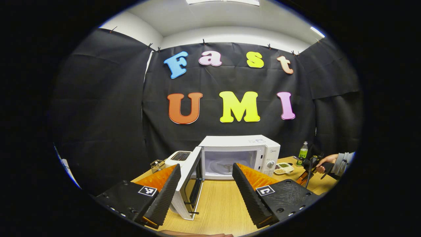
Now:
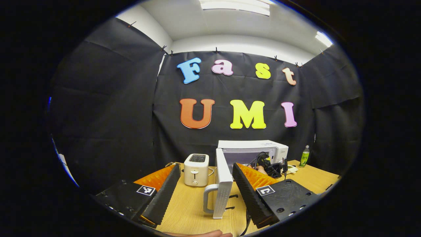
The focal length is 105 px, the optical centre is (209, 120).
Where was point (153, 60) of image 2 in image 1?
[140, 58]
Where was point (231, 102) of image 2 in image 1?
[221, 94]
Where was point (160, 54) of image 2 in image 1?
[146, 52]
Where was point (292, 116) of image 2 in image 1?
[290, 107]
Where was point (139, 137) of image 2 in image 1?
[131, 135]
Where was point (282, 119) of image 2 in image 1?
[279, 110]
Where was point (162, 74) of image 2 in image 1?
[150, 71]
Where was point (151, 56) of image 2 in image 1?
[137, 55]
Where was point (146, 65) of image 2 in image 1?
[133, 65]
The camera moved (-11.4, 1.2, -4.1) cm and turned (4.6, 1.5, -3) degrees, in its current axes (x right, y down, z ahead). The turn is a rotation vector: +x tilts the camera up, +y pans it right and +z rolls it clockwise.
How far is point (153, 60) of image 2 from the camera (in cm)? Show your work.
In image 1: (140, 58)
Lens distortion: too large to triangulate
Estimated depth ≈ 75.9 cm
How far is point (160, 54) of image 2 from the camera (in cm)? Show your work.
In image 1: (146, 52)
Lens distortion: too large to triangulate
Estimated depth ≈ 81.5 cm
